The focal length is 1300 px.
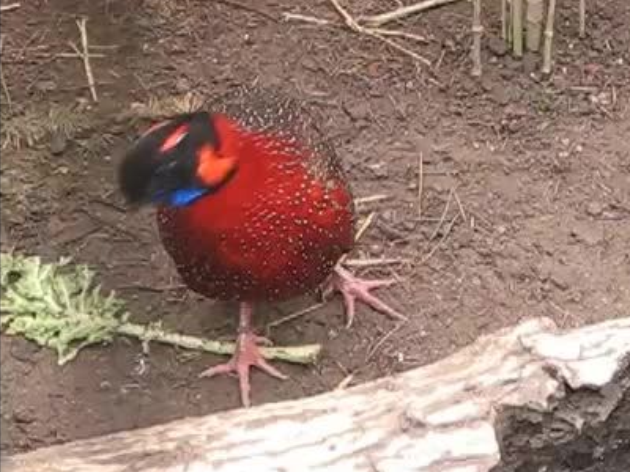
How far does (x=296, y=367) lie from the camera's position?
2.44 m

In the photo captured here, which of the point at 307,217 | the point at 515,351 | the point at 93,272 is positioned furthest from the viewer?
the point at 93,272

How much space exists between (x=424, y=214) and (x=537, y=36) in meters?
0.51

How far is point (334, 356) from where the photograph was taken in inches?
96.7

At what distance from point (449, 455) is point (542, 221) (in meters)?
1.12

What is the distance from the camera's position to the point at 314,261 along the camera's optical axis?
2163 mm

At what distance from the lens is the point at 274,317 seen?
2.53m

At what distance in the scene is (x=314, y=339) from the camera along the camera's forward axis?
8.17 ft

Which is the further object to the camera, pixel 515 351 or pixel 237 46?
pixel 237 46

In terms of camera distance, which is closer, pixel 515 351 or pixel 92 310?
pixel 515 351

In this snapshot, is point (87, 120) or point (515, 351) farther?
point (87, 120)

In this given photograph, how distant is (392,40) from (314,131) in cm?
71

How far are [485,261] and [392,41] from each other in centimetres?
61

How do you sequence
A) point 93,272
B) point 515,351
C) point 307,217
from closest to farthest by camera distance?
1. point 515,351
2. point 307,217
3. point 93,272

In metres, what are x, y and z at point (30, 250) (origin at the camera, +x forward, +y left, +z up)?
(2.56, 0.55, -0.03)

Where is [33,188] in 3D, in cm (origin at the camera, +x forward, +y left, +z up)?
(265, 57, 10)

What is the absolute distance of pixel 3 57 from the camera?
2797 millimetres

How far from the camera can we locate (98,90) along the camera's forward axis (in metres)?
2.77

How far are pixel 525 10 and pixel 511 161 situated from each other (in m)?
0.35

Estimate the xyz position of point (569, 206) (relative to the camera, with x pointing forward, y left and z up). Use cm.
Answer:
(263, -52, 6)

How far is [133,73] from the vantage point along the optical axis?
281 centimetres

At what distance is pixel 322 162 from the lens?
7.14 ft

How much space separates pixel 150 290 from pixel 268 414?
34.5 inches
